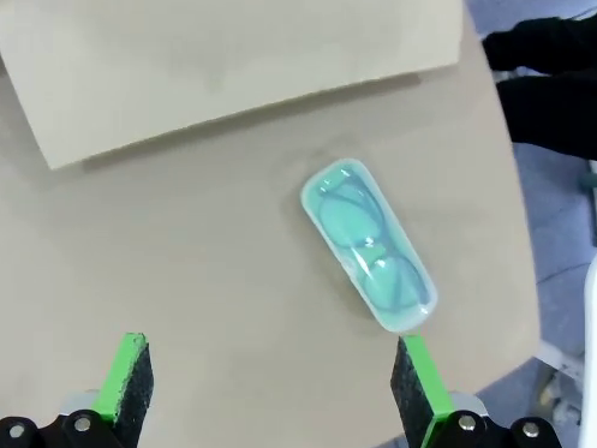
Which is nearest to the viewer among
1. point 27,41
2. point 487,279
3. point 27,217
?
point 27,41

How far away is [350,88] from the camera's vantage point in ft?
1.169

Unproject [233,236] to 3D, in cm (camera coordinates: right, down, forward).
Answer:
(-5.3, 1.0, 35.0)

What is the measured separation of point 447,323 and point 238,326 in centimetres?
20.8

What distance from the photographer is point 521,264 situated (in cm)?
42.3

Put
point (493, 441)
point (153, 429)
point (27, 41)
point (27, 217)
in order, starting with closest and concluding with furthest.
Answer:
point (493, 441)
point (27, 41)
point (27, 217)
point (153, 429)

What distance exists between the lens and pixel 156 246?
336 millimetres

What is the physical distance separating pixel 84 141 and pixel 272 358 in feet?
0.785

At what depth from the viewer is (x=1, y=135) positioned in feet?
0.962

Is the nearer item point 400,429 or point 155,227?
point 155,227

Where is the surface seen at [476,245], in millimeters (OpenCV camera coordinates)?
(177, 21, 406)

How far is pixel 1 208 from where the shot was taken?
0.301 m

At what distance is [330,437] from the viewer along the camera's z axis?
1.312 ft

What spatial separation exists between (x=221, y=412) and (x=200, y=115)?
26.1 cm

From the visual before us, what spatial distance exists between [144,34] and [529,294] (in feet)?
1.468

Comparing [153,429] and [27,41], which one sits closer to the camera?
[27,41]

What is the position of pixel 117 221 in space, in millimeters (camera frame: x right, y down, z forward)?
(-145, -2, 326)

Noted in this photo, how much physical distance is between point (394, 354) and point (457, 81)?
27.0 cm

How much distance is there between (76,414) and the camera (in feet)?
0.290

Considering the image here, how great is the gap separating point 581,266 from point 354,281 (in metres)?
1.601

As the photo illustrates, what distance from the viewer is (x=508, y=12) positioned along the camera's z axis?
128.6 centimetres

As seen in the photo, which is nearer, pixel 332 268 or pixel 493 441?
pixel 493 441

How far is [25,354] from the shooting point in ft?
1.046
